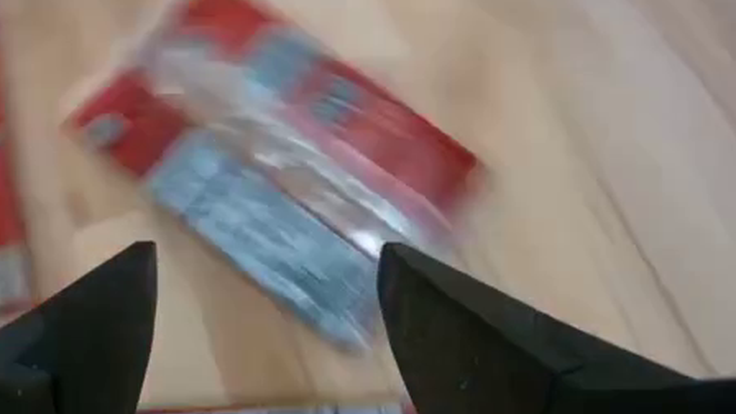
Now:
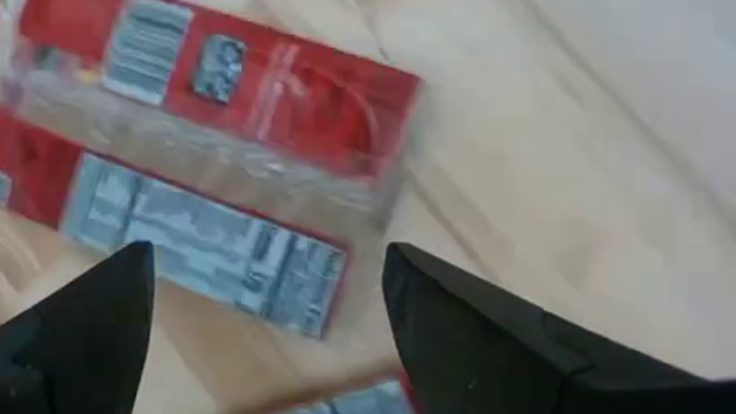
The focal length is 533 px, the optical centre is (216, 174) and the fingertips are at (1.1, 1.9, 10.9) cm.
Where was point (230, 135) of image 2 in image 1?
[323, 151]
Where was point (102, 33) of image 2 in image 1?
[245, 40]
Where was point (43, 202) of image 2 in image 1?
[138, 154]
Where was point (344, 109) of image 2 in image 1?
[418, 163]
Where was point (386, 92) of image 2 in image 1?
[453, 162]
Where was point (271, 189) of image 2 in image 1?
[343, 205]
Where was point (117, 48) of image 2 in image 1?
[254, 55]
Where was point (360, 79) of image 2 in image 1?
[436, 146]
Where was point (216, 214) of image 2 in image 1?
[290, 212]
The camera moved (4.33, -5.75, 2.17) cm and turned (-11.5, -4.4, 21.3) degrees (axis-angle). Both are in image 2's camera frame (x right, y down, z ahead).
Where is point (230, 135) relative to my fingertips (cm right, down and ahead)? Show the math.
Same point in image 1: (323, 151)
Lens distortion: small
Without the rotation = (323, 151) rotated by (11.5, 4.4, -21.3) degrees = (333, -5)
Shift in y = -5 - 135 = -140 px
Pixels from centre = -5 - 174 = -179 px
Depth = (focal length * move down - pixels from centre * move ahead) / shift = (533 * (-5.75) - (-179) * 2.17) / (-140) = (-3064.75 - (-388.43)) / (-140) = -2676.32 / (-140) = 19.1 cm
Right of the camera = (x - centre x) * depth / focal length = (230 - 216) * 19.1 / 533 = 0.5 cm
Down from the camera = (y - centre y) * depth / focal length = (135 - 174) * 19.1 / 533 = -1.4 cm
Offset = (right, down, depth) - fingertips = (0.5, -1.4, 19.1) - (1.1, 1.9, 10.9) = (-0.6, -3.3, 8.2) cm
Between the fingers? no
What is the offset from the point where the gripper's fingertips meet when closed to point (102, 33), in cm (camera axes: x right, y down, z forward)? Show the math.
Same point in image 1: (245, 40)
Lens distortion: small
Without the rotation = (245, 40) rotated by (11.5, 4.4, -21.3) degrees = (214, -89)
Shift in y = -89 - 33 = -122 px
Pixels from centre = -89 - 174 = -263 px
Depth = (focal length * move down - pixels from centre * move ahead) / shift = (533 * (-5.75) - (-263) * 2.17) / (-122) = (-3064.75 - (-570.71)) / (-122) = -2494.04 / (-122) = 20.4 cm
Right of the camera = (x - centre x) * depth / focal length = (102 - 216) * 20.4 / 533 = -4.4 cm
Down from the camera = (y - centre y) * depth / focal length = (33 - 174) * 20.4 / 533 = -5.4 cm
Offset = (right, down, depth) - fingertips = (-4.4, -5.4, 20.4) - (1.1, 1.9, 10.9) = (-5.5, -7.3, 9.5) cm
Between the fingers? no
